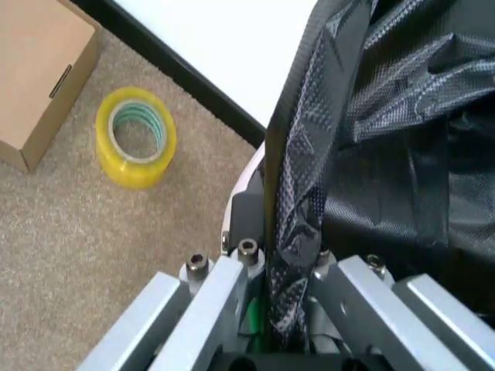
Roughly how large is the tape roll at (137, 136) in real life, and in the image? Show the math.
Physical size ≈ 11.9 cm
Endpoints: (96, 139), (175, 135)
Size in pixels = √((175 − 96)² + (139 − 135)²) = 79 px
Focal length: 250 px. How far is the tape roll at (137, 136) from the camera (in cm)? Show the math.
Depth = focal length × physical size ÷ size in pixels = 250 × 11.9 ÷ 79 = 37.7 cm
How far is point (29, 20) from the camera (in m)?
0.340
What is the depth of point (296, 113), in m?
0.083
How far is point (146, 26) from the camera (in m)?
0.443
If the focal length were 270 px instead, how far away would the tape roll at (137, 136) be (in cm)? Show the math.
Depth = focal length × physical size ÷ size in pixels = 270 × 11.9 ÷ 79 = 40.7 cm
